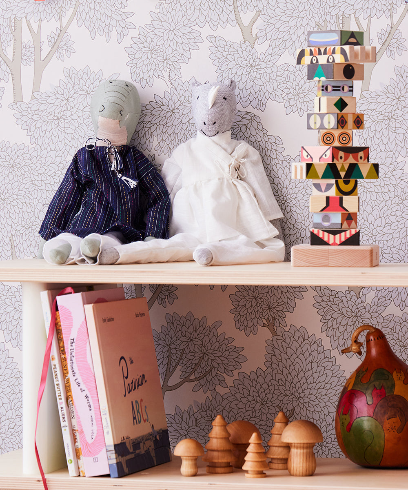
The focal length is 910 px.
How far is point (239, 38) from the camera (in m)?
1.44
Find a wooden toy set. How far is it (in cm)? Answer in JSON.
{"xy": [334, 152], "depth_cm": 122.3}
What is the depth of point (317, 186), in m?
1.24
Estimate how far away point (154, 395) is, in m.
1.33
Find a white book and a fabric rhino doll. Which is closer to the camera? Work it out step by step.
White book: pixel (61, 389), depth ≈ 124.4 cm
Fabric rhino doll: pixel (213, 194), depth ≈ 137.5 cm
Comparison: 124.4 < 137.5
Closer to the camera: white book
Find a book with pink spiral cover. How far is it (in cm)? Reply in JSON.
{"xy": [85, 375], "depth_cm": 123.7}
